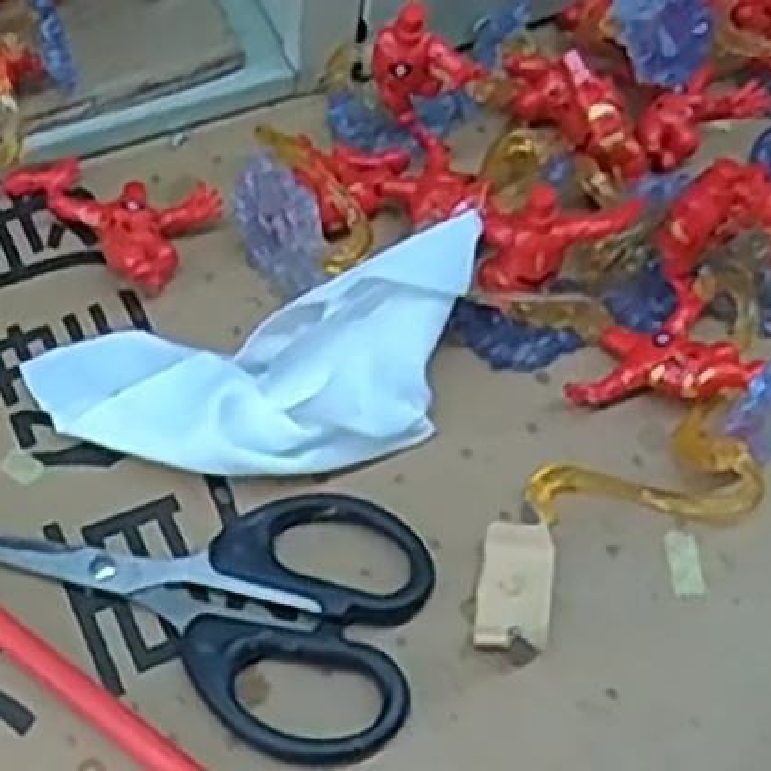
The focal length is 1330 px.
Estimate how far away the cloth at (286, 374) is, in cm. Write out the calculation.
Endpoints: (24, 385), (482, 235)
Physical size ≈ 12.3 cm
Apparent size = √((482 - 24)² + (385 - 235)²) = 482 px
Distance from the camera = focal length × physical size / apparent size = 1330 × 12.3 / 482 = 33.9 cm
